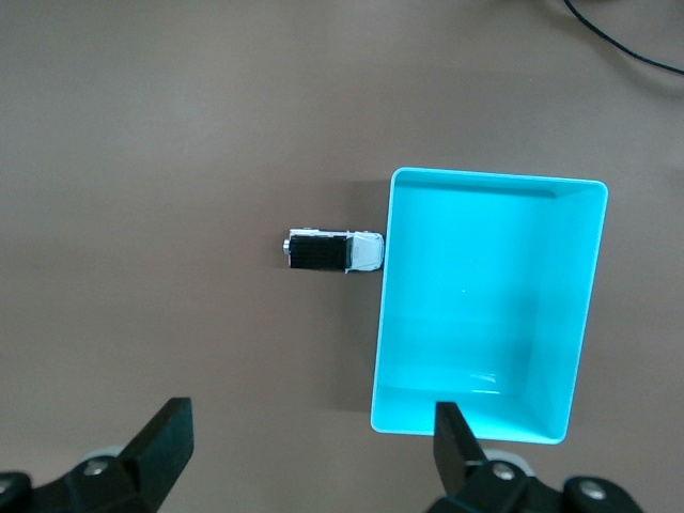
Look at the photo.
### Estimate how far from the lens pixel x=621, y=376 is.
In camera coordinates, pixel x=621, y=376 has a depth of 23.3 in.

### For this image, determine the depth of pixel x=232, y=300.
Pixel x=232, y=300 appears at a camera distance of 23.1 in.

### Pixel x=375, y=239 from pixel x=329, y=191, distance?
The segment joining pixel x=375, y=239 and pixel x=329, y=191 has a length of 3.6 in.

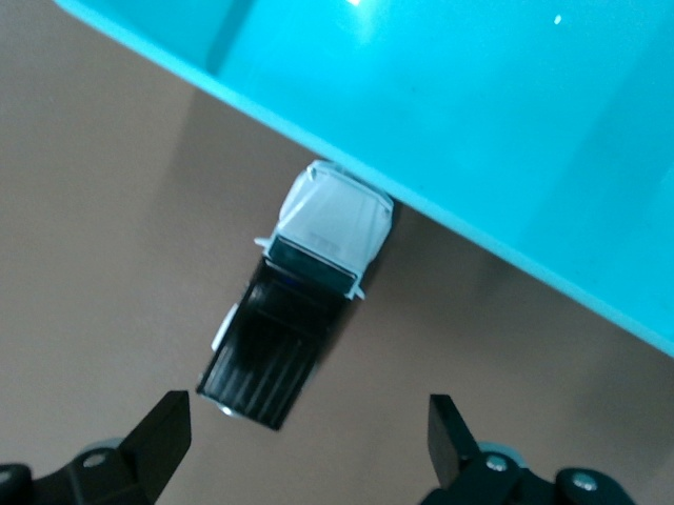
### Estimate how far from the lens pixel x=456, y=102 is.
In camera coordinates, pixel x=456, y=102 has a depth of 8.3 in.

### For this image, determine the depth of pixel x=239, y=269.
Pixel x=239, y=269 appears at a camera distance of 8.8 in.

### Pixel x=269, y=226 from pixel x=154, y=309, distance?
The segment joining pixel x=269, y=226 and pixel x=154, y=309 has a length of 3.1 in.

